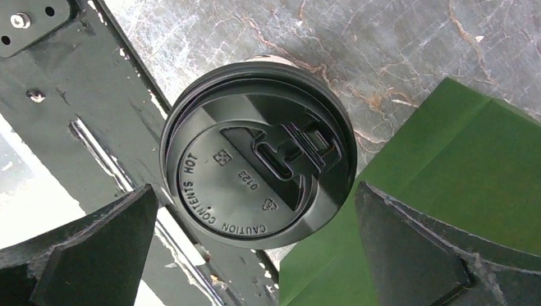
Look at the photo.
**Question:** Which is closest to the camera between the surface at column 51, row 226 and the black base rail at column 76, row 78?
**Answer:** Should be the black base rail at column 76, row 78.

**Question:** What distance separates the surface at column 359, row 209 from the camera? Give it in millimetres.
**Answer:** About 146 millimetres from the camera.

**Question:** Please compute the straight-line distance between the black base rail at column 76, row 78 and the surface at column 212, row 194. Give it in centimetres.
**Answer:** Looks like 16.7 centimetres.

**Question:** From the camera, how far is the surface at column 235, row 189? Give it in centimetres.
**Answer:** Approximately 15.5 centimetres.

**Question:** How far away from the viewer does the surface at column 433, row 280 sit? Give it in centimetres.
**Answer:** Maybe 8.5 centimetres.

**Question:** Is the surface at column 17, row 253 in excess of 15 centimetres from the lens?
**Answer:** no

